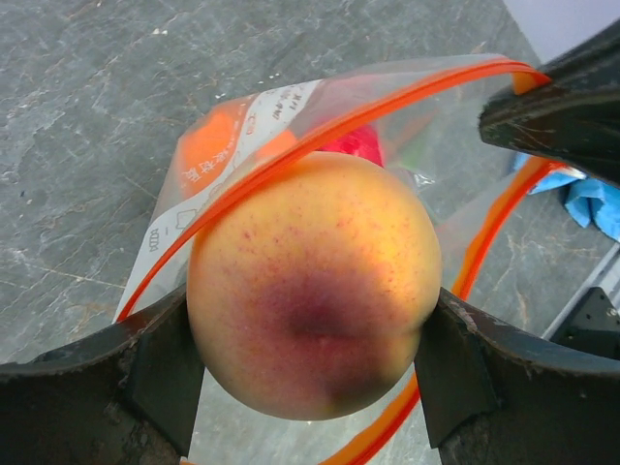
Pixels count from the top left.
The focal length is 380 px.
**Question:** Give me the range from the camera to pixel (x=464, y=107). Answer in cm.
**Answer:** 46.8 centimetres

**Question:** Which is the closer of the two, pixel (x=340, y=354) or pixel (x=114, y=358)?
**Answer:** Pixel (x=114, y=358)

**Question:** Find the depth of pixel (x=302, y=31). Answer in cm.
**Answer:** 40.1 centimetres

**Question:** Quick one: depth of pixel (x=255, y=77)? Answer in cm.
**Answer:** 37.0 centimetres

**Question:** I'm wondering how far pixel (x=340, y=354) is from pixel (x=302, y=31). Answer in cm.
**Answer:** 39.1 centimetres

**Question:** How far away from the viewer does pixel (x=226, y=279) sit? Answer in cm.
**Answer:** 9.6 centimetres

